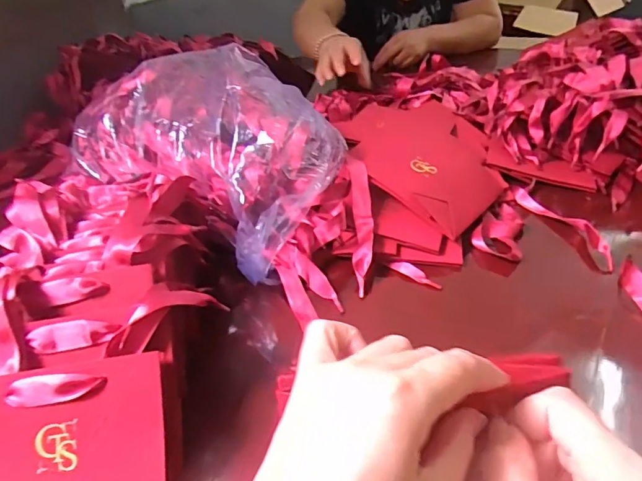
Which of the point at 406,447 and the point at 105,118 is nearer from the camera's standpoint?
the point at 406,447

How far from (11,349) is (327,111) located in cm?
64.2

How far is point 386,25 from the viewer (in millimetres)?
1123

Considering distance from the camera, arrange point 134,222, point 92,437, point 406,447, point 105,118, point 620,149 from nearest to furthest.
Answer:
point 406,447 → point 92,437 → point 134,222 → point 105,118 → point 620,149

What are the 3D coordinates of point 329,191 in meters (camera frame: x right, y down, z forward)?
(0.010, -0.056, 0.535)

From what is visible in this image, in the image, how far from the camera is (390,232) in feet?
1.72

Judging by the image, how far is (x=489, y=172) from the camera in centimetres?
60.3

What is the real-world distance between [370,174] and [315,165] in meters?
0.09

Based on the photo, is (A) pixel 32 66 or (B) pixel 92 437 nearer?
(B) pixel 92 437

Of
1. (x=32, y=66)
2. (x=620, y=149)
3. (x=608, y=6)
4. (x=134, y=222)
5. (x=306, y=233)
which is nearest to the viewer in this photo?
(x=134, y=222)

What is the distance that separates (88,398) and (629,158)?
0.69 m

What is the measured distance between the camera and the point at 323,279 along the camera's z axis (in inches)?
19.11

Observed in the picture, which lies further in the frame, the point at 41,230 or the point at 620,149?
the point at 620,149

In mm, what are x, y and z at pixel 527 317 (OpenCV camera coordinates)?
(188, 70, 426)

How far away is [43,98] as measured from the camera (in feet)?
2.82

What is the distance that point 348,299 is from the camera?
47.1cm

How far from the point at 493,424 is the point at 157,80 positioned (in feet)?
1.79

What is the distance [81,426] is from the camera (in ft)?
1.03

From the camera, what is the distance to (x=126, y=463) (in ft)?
1.01

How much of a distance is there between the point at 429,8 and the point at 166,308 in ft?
3.57

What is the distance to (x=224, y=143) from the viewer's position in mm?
469

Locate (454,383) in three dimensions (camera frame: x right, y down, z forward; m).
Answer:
(0.051, 0.054, 0.177)

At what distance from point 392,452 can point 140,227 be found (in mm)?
332
